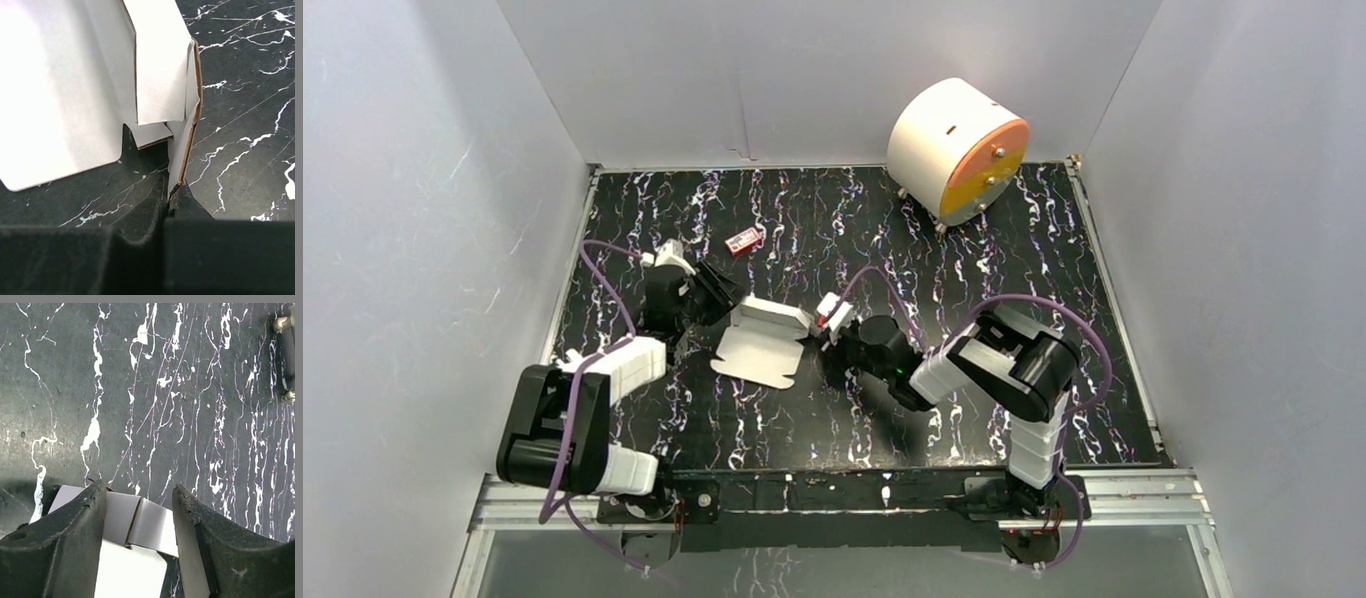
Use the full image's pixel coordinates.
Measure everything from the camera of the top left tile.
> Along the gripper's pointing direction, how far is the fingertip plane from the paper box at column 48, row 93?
Around 0.051 m
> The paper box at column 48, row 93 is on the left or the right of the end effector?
Left
